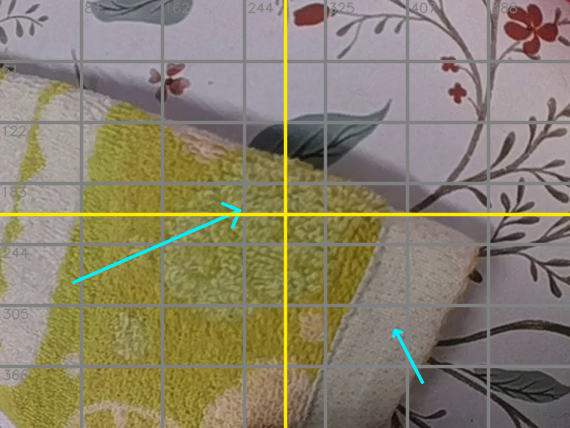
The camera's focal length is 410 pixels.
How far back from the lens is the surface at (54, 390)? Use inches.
4.0 inches
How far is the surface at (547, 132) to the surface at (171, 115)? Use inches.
3.5 inches
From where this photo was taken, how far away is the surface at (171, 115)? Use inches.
3.7 inches
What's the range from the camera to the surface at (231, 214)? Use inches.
3.4 inches
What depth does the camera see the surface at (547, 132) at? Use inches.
3.0 inches
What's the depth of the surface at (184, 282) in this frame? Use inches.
3.5 inches
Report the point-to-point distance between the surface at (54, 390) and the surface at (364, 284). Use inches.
3.8 inches
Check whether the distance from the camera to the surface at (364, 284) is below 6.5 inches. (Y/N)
Y
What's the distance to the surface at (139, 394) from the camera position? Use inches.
3.7 inches
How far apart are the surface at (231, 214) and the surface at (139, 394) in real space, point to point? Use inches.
2.1 inches
